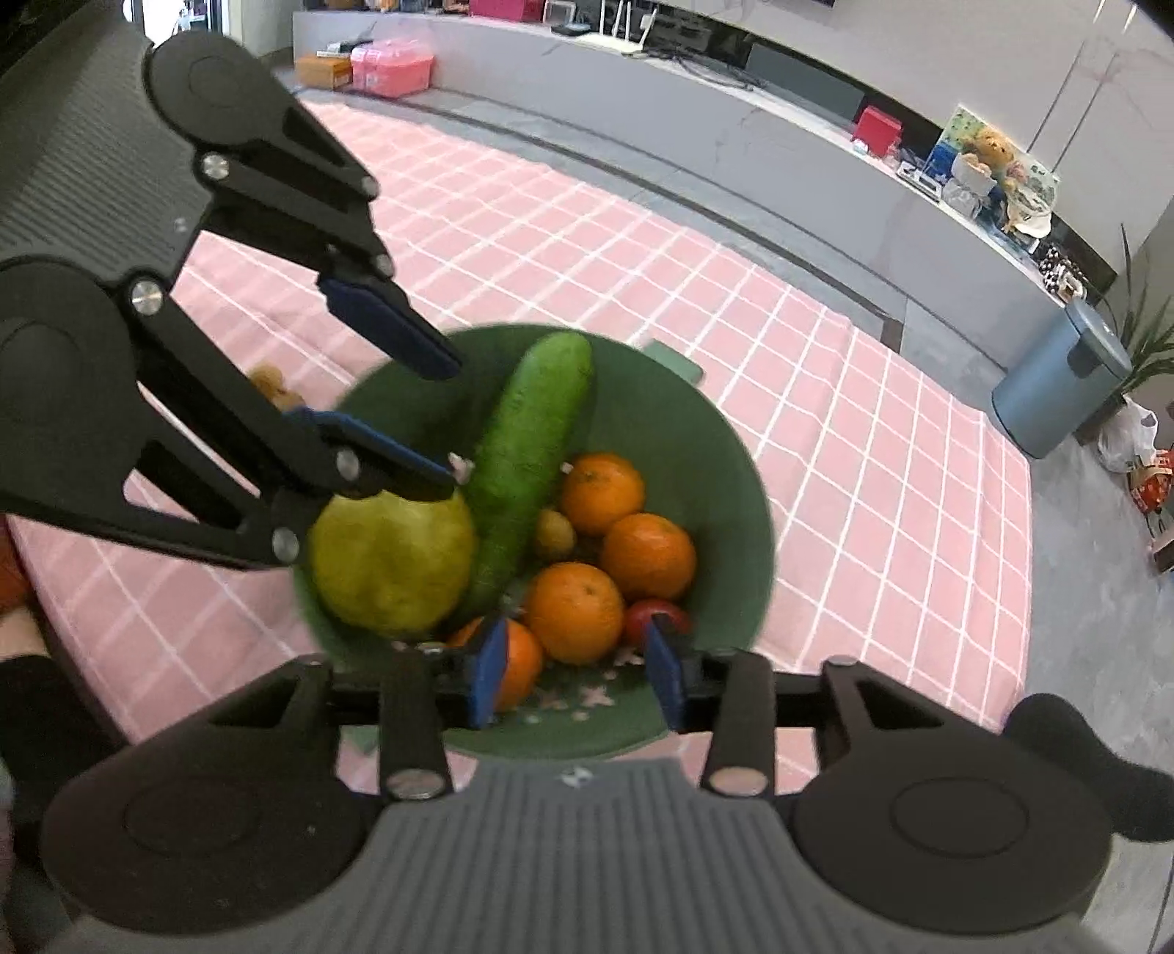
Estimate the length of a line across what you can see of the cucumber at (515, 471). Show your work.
True size ≈ 14.0 cm
Edge pixels: (461, 625), (565, 331)
Size in pixels = √((565 − 461)² + (625 − 331)²) = 312 px
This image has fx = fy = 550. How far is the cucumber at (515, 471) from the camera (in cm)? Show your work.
Depth = focal length × true size ÷ size in pixels = 550 × 14.0 ÷ 312 = 24.7 cm
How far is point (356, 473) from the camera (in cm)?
13.7
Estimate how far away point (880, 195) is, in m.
1.184
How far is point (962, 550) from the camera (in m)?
0.335
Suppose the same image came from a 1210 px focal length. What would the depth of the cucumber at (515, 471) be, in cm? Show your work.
Depth = focal length × true size ÷ size in pixels = 1210 × 14.0 ÷ 312 = 54.3 cm
